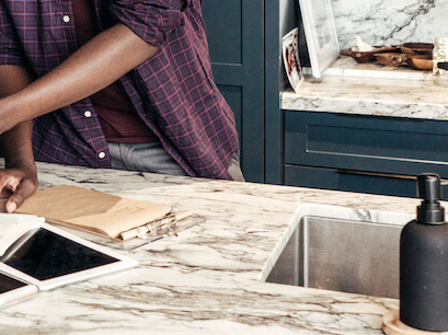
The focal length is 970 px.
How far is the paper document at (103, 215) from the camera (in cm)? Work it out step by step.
Opposite edges: (16, 211), (171, 207)
Physical size ≈ 24.7 cm
Apparent size = √((171 - 16)² + (211 - 207)²) = 155 px
Distance from the camera = focal length · physical size / apparent size = 970 · 24.7 / 155 = 154.6 cm
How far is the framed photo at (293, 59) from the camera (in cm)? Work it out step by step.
Opposite edges: (288, 32), (296, 92)
Physical size ≈ 17.4 cm
Apparent size = √((296 - 288)² + (92 - 32)²) = 61 px
Distance from the camera = focal length · physical size / apparent size = 970 · 17.4 / 61 = 276.7 cm
